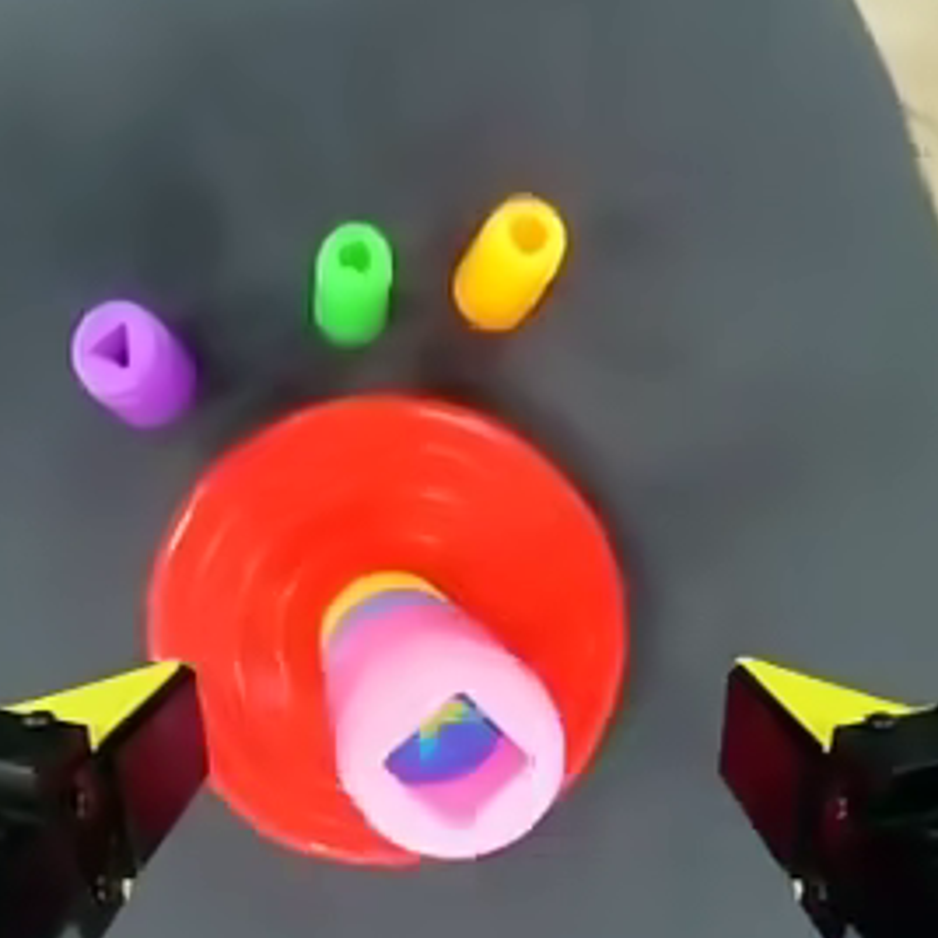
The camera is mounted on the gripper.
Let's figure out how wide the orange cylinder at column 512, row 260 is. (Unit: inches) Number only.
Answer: 1.2
